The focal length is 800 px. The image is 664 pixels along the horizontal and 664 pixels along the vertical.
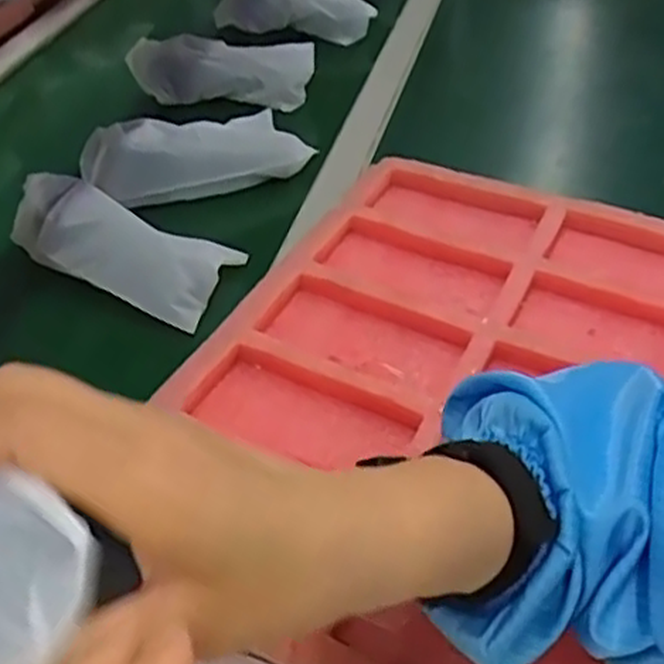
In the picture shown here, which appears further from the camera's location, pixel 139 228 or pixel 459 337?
pixel 139 228

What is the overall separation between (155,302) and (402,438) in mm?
220

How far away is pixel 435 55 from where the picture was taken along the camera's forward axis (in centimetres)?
118.5

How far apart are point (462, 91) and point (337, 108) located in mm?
395

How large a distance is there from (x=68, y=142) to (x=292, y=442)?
73.0 centimetres

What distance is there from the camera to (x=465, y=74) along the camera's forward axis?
117.5 cm

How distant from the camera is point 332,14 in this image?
92.2cm

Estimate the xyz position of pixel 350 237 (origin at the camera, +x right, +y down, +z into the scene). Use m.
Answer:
(0.015, -0.077, 0.645)

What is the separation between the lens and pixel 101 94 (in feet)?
3.562

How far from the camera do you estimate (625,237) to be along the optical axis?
2.055 feet

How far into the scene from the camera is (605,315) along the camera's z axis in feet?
1.868

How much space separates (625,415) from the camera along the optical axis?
37.1 centimetres

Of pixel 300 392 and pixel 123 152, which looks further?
pixel 123 152

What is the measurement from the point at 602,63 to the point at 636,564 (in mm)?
799

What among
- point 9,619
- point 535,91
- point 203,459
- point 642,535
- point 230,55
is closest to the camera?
point 9,619

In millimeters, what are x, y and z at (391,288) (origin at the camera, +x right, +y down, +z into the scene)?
(44, -32, 591)

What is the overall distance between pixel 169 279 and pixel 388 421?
20.5cm

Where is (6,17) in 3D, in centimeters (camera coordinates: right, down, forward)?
(-38.1, -36.8, 94.0)

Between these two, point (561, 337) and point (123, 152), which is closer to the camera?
point (561, 337)

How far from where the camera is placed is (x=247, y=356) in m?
0.548

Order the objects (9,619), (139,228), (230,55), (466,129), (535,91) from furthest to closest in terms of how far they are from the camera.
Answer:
(466,129), (535,91), (230,55), (139,228), (9,619)

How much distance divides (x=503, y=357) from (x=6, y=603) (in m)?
0.399

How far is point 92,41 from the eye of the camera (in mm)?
1137
